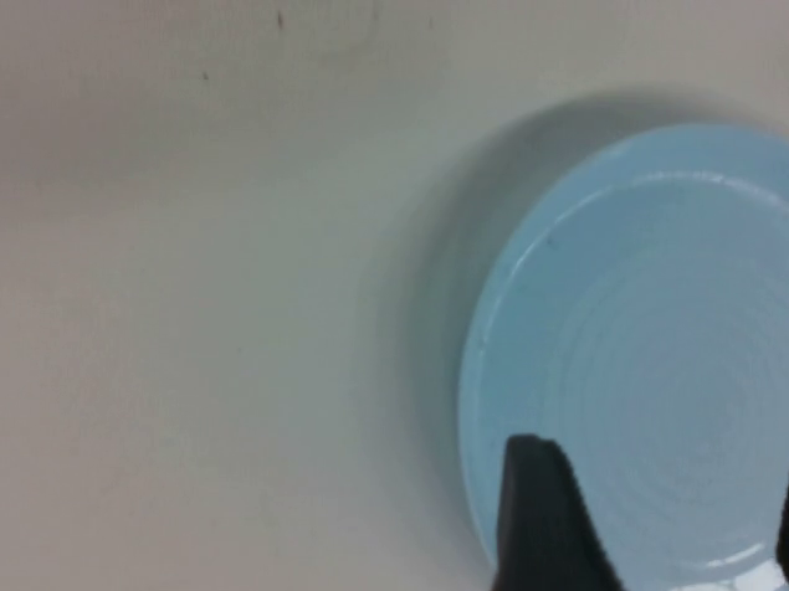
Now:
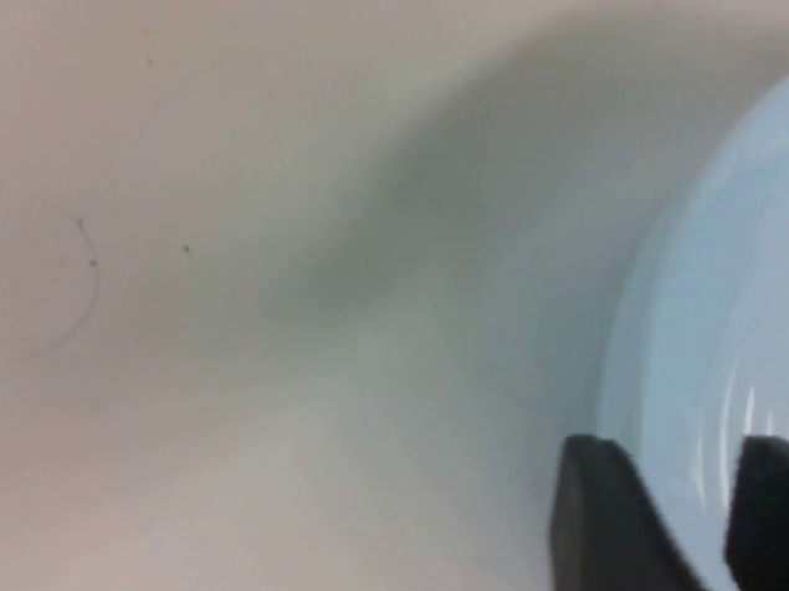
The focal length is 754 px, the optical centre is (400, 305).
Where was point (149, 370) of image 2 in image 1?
[395, 86]
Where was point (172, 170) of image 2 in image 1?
out of view
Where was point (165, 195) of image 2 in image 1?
out of view
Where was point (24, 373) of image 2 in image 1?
[321, 63]
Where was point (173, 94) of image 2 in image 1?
out of view
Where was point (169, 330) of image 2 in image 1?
[411, 65]
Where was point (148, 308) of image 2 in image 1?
[401, 47]
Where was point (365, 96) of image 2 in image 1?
out of view
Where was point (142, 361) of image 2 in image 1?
[391, 79]
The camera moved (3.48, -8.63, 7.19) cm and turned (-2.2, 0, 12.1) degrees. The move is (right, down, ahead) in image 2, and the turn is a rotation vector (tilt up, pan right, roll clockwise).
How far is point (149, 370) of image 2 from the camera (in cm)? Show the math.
Same point in image 1: (395, 86)
Lens distortion: small
With the camera's turn undone = (395, 86) rotated by (2.2, 0, -12.1) degrees = (346, 60)
Disparity in y = 60 - 370 = -310 px
Pixels from centre = 60 - 305 = -245 px
Depth = (focal length × move down - pixels from centre × move ahead) / disparity = (754 × (-8.63) - (-245) × 7.19) / (-310) = (-6507.02 - (-1761.55)) / (-310) = -4745.47 / (-310) = 15.3 cm
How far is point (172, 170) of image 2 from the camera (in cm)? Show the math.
Same point in image 1: out of view, so can't triangulate
Estimated depth ≈ 16.1 cm
